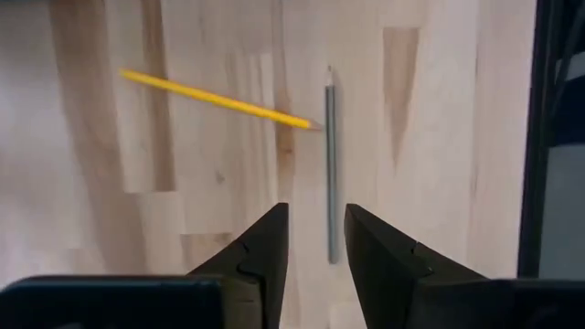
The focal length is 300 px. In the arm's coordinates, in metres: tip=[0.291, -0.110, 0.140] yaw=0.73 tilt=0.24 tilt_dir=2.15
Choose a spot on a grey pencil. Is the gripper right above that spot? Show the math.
Grey pencil: at (330, 164)
Going straight down, the gripper lands at: (300, 169)
Error right in the image ≈ 0.027 m
Error up in the image ≈ 0.003 m
Image right, in the arm's axes = (cos(yaw), sin(yaw)) = (cos(0.73), sin(0.73)) = (0.745, 0.667)
Image up, in the arm's axes = (-sin(yaw), cos(yaw)) = (-0.667, 0.745)
Move = error right · image right + error up · image up = 0.027 · (0.745, 0.667) + 0.003 · (-0.667, 0.745) = (0.018, 0.020) m
Goal = tip + move = (0.291, -0.110) + (0.018, 0.020) = (0.309, -0.090) m
Length of the move = √(0.018² + 0.020²) = 0.027 m
Lined up (within 0.02 m)? 0.027 ≥ 0.02, so no
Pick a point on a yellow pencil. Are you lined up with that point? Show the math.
Yellow pencil: at (219, 99)
Going straight down, the gripper lands at: (300, 169)
Error right in the image ≈ -0.068 m
Error up in the image ≈ 0.061 m
Image right, in the arm's axes = (cos(yaw), sin(yaw)) = (cos(0.73), sin(0.73)) = (0.745, 0.667)
Image up, in the arm's axes = (-sin(yaw), cos(yaw)) = (-0.667, 0.745)
Move = error right · image right + error up · image up = -0.068 · (0.745, 0.667) + 0.061 · (-0.667, 0.745) = (-0.091, 0.000) m
Goal = tip + move = (0.291, -0.110) + (-0.091, 0.000) = (0.200, -0.110) m
Length of the move = √((-0.091)² + 0.000²) = 0.091 m
Lined up (within 0.02 m)? 0.091 ≥ 0.02, so no
